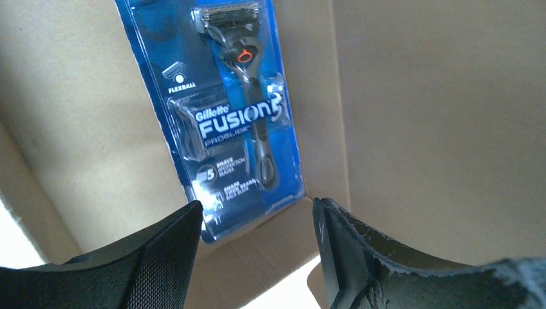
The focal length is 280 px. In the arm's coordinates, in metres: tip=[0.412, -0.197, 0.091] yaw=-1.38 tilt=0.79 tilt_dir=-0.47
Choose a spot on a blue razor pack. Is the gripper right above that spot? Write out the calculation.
Blue razor pack: at (205, 46)
Going straight down, the gripper lands at: (212, 166)
Gap right in the picture ≈ -0.003 m
Gap up in the picture ≈ 0.086 m
Picture right, in the arm's axes = (cos(yaw), sin(yaw)) = (cos(-1.38), sin(-1.38)) = (0.190, -0.982)
Picture up, in the arm's axes = (-sin(yaw), cos(yaw)) = (0.982, 0.190)
Move = gap right · picture right + gap up · picture up = -0.003 · (0.190, -0.982) + 0.086 · (0.982, 0.190) = (0.084, 0.019) m
New position = tip + move = (0.412, -0.197) + (0.084, 0.019) = (0.496, -0.178) m
Distance to move = √(0.084² + 0.019²) = 0.086 m
Lined up (within 0.02 m)? 0.086 ≥ 0.02, so no
